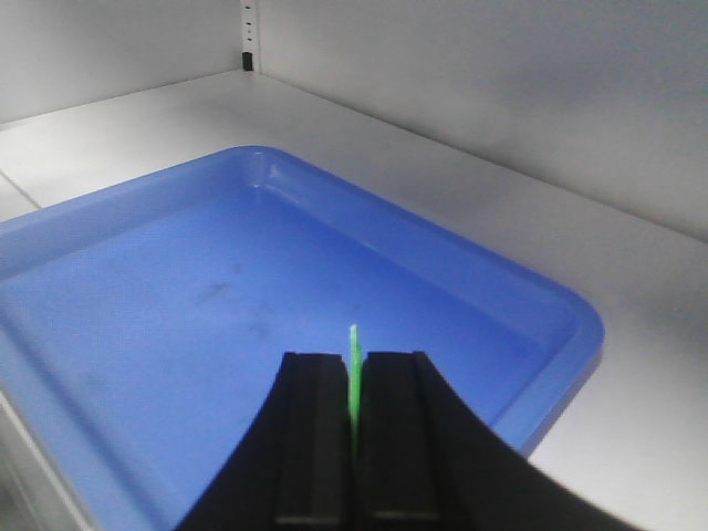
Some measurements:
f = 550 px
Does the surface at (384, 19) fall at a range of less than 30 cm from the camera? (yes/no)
no
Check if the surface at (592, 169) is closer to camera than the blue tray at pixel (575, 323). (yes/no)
no
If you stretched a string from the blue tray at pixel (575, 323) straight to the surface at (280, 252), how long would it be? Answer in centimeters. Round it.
20 cm
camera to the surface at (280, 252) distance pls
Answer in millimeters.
390 mm
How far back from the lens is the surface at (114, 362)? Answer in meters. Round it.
0.29 m
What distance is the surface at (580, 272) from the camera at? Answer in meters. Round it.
0.39 m
